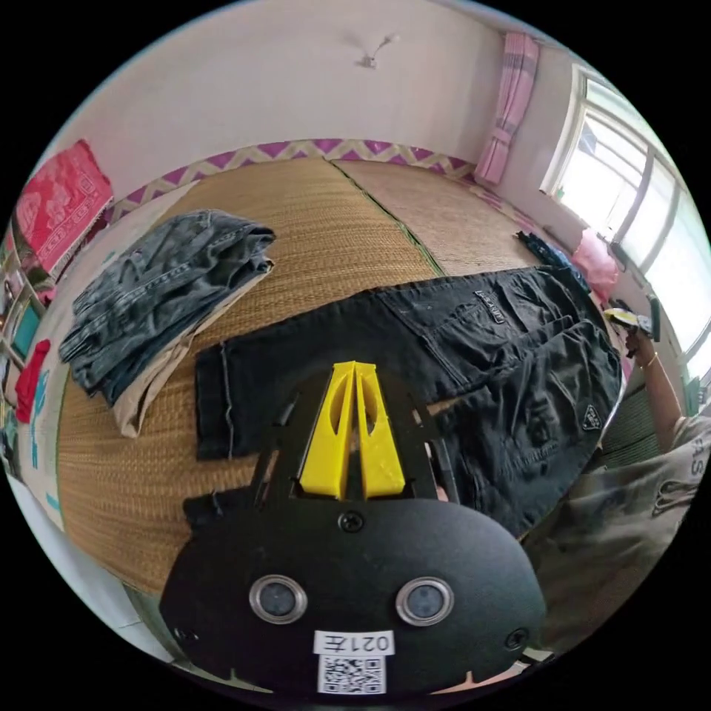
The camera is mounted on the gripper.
Input: Give me the range from the camera to the spot at 520,301. Measure in mm. Roughly is fine. Answer in JSON.
Output: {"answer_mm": 475}
Input: Give me the range from the camera to the spot at 389,231. Measure in mm. Roughly is fine. Answer in JSON.
Output: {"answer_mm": 564}
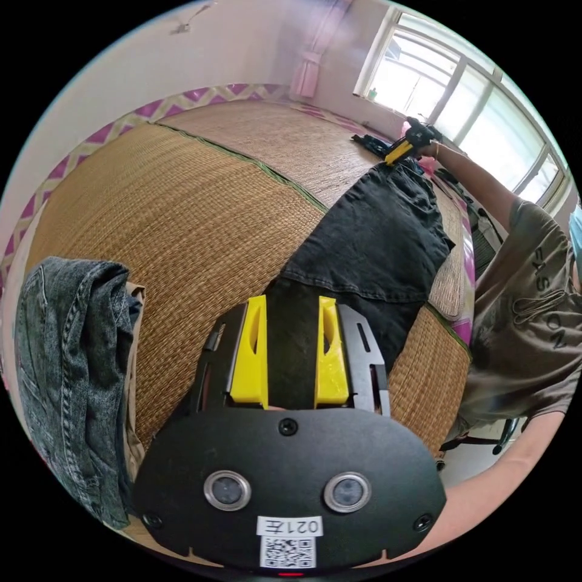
Input: Give me the range from the camera to the spot at 300,290. Measure in mm. Roughly is fine. Answer in JSON.
Output: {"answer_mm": 264}
Input: Give me the range from the camera to the spot at 187,344. Measure in mm. Roughly is fine. Answer in JSON.
Output: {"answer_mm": 207}
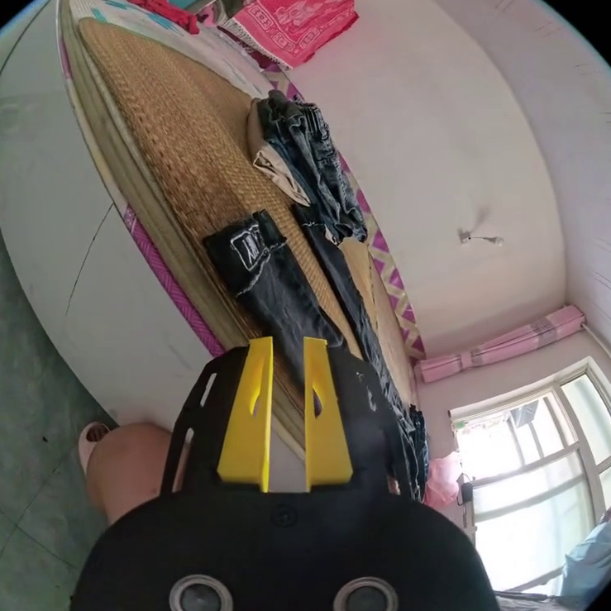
Input: Give me the range from the camera to the spot at 466,261. Measure in mm. Roughly is fine. Answer in JSON.
Output: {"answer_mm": 2382}
Input: Give me the range from the camera to the spot at 428,148. Measure in mm. Roughly is fine. Answer in JSON.
Output: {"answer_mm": 1974}
